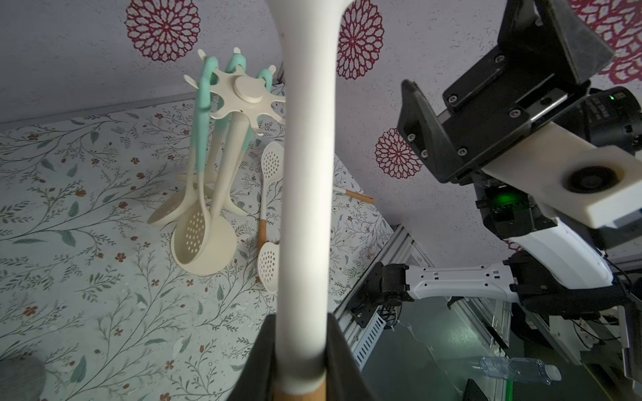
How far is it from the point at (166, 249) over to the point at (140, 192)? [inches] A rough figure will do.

5

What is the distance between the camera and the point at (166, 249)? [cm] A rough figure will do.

47

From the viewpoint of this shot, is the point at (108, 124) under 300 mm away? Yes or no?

no

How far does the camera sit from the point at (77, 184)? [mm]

453

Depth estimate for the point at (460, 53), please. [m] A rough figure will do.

0.56

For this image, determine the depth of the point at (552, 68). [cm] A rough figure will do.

16

